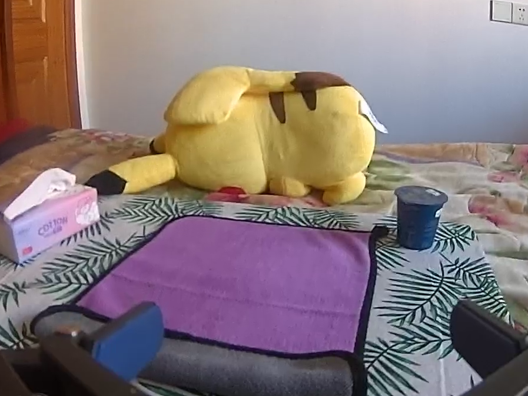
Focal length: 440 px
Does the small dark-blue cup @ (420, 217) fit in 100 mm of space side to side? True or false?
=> True
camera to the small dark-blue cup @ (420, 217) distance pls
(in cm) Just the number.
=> 51.9
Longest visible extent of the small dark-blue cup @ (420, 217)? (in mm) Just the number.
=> 81
